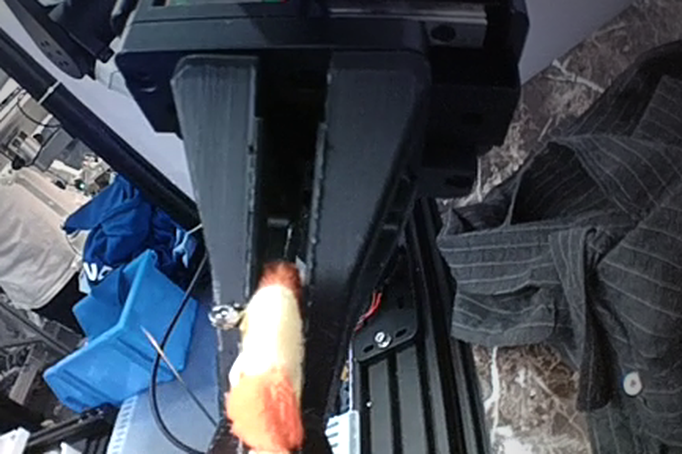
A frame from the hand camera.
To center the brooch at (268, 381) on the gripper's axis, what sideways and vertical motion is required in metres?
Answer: 0.001 m left and 0.019 m up
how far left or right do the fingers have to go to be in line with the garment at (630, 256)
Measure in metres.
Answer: 0.177 m right
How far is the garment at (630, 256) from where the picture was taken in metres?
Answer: 0.223 m
